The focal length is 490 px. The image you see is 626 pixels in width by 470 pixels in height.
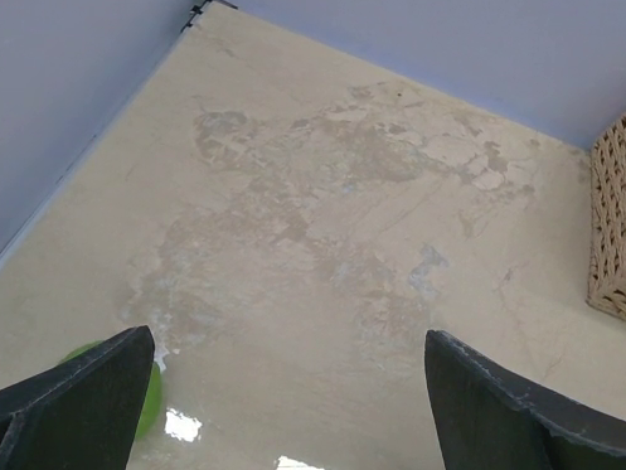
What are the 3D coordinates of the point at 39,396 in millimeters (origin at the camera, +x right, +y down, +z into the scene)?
(-51, 30, 90)

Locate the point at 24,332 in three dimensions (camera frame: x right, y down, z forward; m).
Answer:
(-0.226, 0.076, 0.379)

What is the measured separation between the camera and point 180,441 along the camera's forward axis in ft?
1.179

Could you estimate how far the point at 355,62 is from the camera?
62.7cm

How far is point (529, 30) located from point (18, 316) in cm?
58.0

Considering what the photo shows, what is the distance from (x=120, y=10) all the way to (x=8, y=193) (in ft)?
0.717

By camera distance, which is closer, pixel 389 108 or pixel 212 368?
pixel 212 368

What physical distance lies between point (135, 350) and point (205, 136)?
411 millimetres

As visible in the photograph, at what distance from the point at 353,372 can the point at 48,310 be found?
255 millimetres

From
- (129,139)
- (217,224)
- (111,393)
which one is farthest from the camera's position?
(129,139)

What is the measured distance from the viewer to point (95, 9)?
46.6 centimetres

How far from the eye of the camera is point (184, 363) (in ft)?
1.281

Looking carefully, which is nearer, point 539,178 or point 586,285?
point 586,285

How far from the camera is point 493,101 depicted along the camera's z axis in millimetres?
624

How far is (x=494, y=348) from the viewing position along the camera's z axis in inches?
17.82

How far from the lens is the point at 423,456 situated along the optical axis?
1.275 ft

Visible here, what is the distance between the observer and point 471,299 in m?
0.477

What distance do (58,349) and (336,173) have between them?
0.310 m

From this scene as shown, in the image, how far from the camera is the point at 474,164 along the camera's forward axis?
0.575 metres

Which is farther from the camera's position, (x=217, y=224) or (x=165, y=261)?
(x=217, y=224)

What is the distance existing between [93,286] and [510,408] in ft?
1.282

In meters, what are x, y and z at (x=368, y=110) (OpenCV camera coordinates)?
(0.065, -0.146, 0.585)

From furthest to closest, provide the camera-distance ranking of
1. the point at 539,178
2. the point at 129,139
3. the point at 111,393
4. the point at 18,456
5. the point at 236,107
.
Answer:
1. the point at 539,178
2. the point at 236,107
3. the point at 129,139
4. the point at 111,393
5. the point at 18,456
